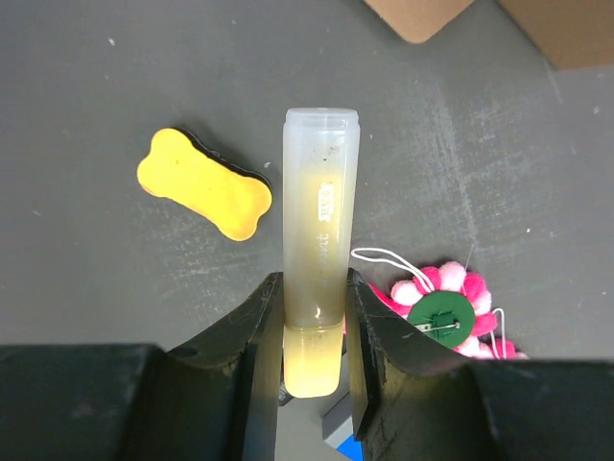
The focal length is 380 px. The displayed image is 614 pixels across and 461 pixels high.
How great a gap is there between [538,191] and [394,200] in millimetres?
89

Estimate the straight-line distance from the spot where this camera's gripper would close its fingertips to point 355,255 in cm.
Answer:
9.3

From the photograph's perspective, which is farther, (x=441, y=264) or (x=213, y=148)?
(x=441, y=264)

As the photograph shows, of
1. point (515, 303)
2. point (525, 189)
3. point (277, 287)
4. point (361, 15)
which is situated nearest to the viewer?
point (277, 287)

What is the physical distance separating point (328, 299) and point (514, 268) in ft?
0.548

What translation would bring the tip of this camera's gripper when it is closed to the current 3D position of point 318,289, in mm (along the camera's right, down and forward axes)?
(1, 1, -18)

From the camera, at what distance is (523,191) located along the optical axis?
0.751ft

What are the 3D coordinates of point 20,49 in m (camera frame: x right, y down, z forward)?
(-0.159, -0.099, 0.203)

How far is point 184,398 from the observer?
0.045 meters

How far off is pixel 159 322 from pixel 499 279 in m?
0.226

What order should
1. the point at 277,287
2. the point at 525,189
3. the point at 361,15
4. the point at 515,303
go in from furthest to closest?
the point at 515,303
the point at 525,189
the point at 361,15
the point at 277,287

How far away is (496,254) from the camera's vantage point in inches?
9.44

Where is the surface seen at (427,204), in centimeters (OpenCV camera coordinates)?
(7.1, -1.7, 23.0)

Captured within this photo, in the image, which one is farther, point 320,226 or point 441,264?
point 441,264

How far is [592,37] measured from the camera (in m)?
0.205

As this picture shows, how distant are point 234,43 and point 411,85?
0.101 metres

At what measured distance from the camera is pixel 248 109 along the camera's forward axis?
0.213m

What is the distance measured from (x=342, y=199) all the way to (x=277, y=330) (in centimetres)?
4.5

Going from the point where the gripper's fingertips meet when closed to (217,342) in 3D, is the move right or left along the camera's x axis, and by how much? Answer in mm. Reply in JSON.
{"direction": "left", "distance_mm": 21}

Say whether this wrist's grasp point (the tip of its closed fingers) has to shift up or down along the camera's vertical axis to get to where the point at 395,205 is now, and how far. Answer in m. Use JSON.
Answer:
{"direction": "up", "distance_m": 0.035}

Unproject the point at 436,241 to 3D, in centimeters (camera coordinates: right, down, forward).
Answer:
(7.8, 0.7, 23.7)

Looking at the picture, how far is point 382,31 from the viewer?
204mm

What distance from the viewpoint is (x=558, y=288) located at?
0.247 m

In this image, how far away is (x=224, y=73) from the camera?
0.683 ft

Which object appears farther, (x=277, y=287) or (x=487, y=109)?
(x=487, y=109)

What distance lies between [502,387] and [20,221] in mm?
278

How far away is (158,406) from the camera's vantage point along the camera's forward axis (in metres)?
0.038
